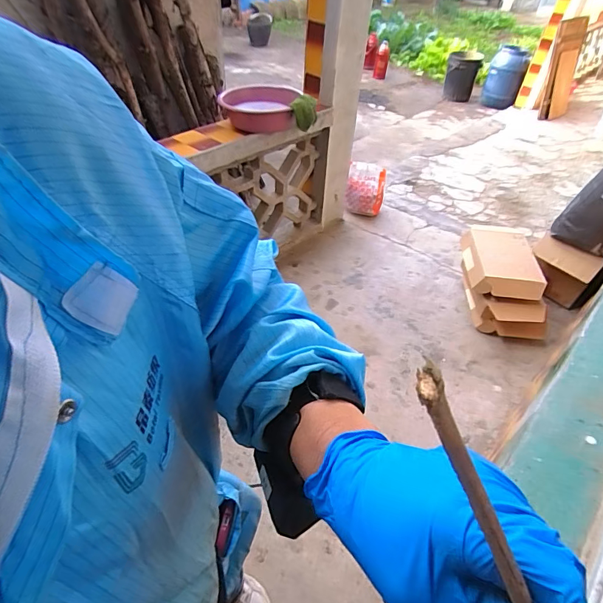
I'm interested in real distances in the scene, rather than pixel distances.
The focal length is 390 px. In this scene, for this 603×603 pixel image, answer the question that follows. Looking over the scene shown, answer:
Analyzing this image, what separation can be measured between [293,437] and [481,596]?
11.9 cm

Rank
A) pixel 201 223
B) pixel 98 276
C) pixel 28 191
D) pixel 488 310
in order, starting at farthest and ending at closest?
pixel 488 310 → pixel 201 223 → pixel 98 276 → pixel 28 191

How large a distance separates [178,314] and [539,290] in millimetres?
1763

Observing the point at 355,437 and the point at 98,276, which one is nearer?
the point at 98,276

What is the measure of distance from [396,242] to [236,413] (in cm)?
213.5

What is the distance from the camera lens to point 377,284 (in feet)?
6.642

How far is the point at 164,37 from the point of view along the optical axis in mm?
1738

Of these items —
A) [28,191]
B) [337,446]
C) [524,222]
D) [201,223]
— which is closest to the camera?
[28,191]

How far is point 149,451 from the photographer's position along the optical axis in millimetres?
212

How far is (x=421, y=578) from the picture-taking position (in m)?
0.164

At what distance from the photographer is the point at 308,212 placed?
2237mm

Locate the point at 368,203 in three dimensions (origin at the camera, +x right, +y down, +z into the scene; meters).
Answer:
(0.399, -0.589, 2.367)

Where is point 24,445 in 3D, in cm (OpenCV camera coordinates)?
(-9.1, 4.7, 12.9)

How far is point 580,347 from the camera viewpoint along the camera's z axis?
1.621 feet

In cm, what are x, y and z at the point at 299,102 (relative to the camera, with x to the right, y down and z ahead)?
(-0.8, -75.0, 148.5)

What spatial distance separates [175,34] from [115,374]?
206.7 centimetres

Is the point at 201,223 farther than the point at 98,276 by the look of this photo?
Yes

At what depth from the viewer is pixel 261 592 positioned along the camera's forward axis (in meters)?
1.069

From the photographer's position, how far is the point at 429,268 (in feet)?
6.897

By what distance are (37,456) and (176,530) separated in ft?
0.540

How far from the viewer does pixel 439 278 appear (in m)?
2.018

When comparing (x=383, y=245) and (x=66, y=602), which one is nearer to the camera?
(x=66, y=602)

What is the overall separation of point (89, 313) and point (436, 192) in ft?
9.205
